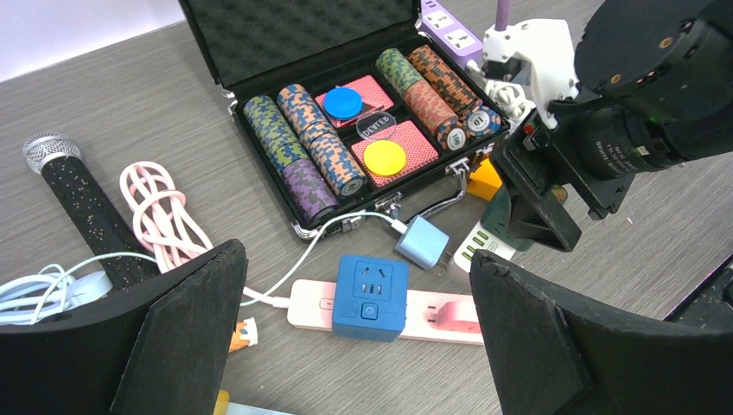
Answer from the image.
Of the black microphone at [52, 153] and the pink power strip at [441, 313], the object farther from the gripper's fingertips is the black microphone.
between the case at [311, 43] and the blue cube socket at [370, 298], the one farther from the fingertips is the case.
